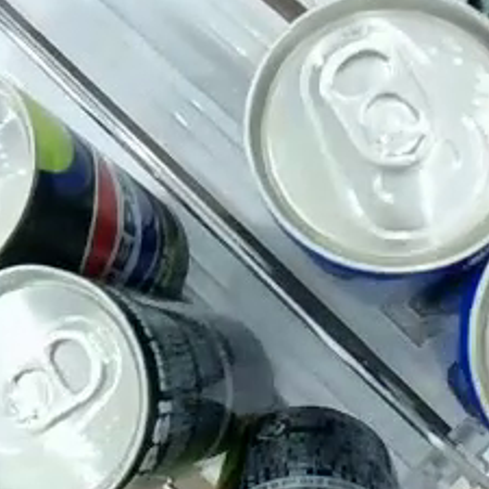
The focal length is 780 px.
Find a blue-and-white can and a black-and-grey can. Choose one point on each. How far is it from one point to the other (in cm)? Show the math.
Blue-and-white can: at (396, 109), depth: about 13.2 cm
Black-and-grey can: at (77, 392), depth: about 15.1 cm
Offset in the image plane: about 7.9 cm
Depth offset = 15.1 - 13.2 = 1.9 cm
Straight-line distance = sqrt(offset in the image plane^2 + depth offset^2) = sqrt(7.9^2 + 1.9^2) = 8.1 cm
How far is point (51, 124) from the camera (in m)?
0.160
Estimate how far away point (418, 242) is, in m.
0.131
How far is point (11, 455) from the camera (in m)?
0.152
